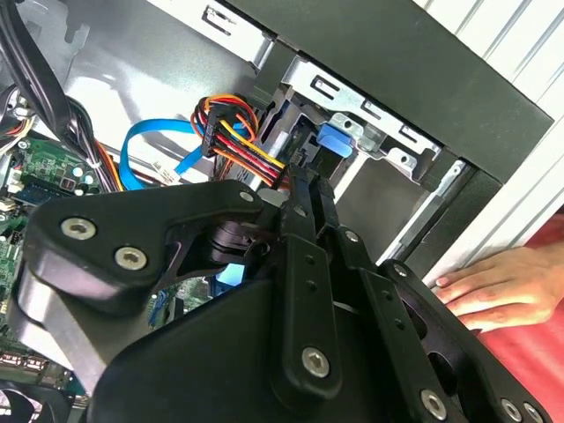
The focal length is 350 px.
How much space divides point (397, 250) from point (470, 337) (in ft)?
0.293

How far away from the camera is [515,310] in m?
0.368

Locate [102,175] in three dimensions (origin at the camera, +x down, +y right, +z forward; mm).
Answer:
(-23, -123, 239)

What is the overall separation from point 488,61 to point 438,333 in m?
0.317

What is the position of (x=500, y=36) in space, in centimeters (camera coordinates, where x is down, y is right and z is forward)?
(-15.6, 19.9, 31.2)

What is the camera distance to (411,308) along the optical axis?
112 mm

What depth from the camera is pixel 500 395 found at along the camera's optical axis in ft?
0.266

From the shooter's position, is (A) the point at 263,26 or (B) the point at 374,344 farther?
(A) the point at 263,26

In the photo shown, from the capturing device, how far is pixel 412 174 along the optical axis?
178 millimetres

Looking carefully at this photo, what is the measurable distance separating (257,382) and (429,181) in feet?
0.453

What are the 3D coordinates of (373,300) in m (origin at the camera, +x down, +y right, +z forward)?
(0.024, 0.024, 0.091)

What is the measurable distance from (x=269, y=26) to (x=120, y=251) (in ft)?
0.310

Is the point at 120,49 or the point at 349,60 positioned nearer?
the point at 349,60

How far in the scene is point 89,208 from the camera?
0.078 m

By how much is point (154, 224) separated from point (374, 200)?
0.630ft

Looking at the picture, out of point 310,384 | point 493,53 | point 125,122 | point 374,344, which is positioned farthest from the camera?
point 493,53

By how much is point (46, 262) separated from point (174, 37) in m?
0.254

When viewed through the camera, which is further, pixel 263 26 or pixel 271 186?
pixel 271 186

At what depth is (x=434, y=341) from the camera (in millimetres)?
103

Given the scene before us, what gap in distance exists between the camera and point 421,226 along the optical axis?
0.182 metres

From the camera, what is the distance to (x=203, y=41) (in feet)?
0.909

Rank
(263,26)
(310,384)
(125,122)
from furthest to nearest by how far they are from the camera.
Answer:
(125,122)
(263,26)
(310,384)

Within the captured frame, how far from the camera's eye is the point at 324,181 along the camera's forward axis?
156 mm
